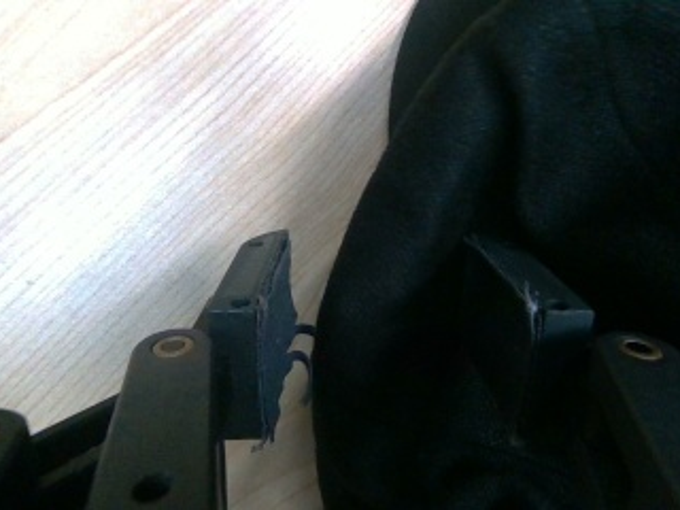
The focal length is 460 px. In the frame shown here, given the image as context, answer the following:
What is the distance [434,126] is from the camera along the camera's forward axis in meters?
0.090

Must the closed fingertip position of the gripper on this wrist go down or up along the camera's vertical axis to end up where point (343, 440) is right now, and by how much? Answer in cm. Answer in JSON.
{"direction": "down", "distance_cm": 3.4}

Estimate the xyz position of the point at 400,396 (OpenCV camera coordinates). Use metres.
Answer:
(0.013, 0.031, 0.101)

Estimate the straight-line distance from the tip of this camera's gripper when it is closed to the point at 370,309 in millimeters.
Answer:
18

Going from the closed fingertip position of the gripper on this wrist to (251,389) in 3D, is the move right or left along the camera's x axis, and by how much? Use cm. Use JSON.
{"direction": "left", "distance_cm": 2.4}

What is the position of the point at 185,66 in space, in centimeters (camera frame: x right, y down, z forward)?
(-4.5, -5.5, 13.4)

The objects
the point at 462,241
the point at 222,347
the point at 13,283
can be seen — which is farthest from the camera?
the point at 13,283

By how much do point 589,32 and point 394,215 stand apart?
0.061m

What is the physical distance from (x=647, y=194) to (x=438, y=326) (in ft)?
0.162

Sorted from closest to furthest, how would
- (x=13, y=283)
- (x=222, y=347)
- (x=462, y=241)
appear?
(x=222, y=347)
(x=462, y=241)
(x=13, y=283)

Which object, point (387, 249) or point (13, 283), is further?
point (13, 283)

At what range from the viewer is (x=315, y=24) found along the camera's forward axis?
14.0 cm

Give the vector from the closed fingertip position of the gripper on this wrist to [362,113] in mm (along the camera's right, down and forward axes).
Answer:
(-2, -49, 27)

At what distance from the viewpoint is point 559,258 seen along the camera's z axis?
0.098m

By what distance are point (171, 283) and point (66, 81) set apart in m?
0.066

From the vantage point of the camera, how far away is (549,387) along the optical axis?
0.249 ft

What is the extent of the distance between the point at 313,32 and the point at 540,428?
12.2 cm

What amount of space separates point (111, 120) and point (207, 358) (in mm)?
95

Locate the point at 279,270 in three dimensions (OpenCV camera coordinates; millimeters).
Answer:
(-12, 3, 93)

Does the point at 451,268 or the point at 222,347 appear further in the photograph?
the point at 451,268

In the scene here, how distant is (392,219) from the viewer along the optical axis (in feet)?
0.306

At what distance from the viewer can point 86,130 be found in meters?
0.130

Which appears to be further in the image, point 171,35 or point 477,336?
point 171,35

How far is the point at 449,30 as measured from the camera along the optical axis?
0.117 metres

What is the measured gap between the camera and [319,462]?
11.4 centimetres

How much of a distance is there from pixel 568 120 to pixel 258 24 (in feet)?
0.302

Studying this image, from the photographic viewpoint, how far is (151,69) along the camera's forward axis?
133 millimetres
